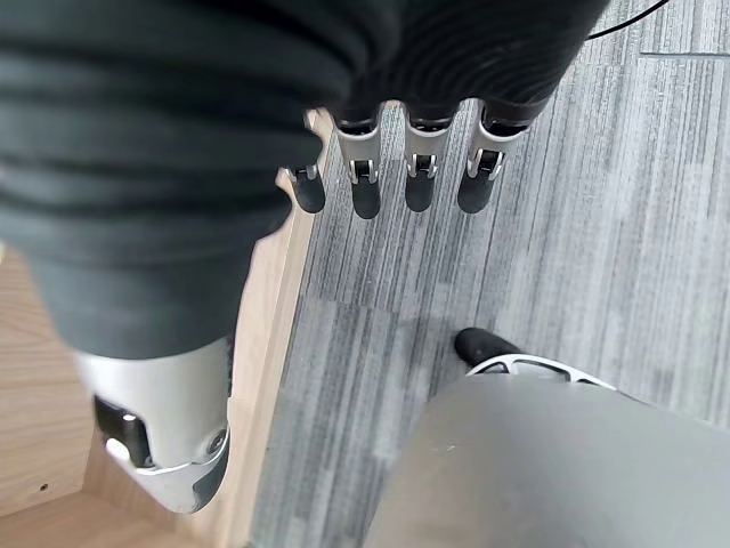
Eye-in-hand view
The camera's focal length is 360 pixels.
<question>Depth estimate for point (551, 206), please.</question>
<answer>Around 0.585 meters.</answer>
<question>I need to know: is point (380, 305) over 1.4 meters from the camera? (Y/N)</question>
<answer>N.</answer>
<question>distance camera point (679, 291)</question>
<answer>Around 0.522 meters.</answer>
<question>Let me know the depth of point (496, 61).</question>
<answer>Around 0.069 meters.</answer>
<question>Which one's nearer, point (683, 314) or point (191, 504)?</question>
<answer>Point (191, 504).</answer>
